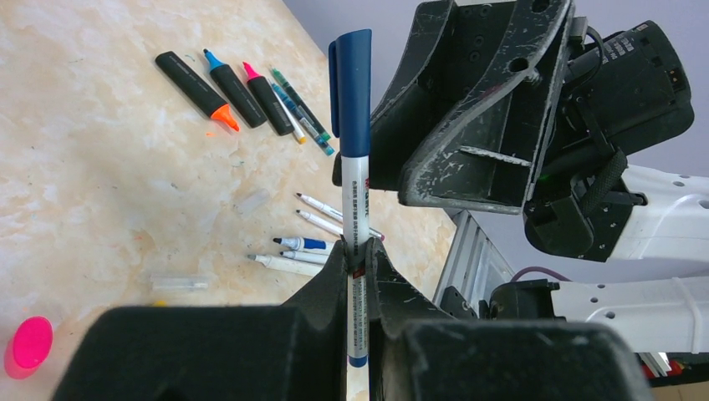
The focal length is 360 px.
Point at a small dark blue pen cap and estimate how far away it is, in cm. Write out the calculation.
Position in the image: (350, 48)
Edges: (349, 32), (349, 157)
Size in the image = 157 - 32 = 125 px
Physical size: about 4.1 cm
Distance from the camera = focal length * physical size / size in the image = 360 * 4.1 / 125 = 11.8 cm
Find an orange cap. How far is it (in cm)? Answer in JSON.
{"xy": [222, 114], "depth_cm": 36.7}
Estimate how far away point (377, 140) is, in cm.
15.5
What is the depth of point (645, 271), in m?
0.62
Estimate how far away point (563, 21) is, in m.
0.16
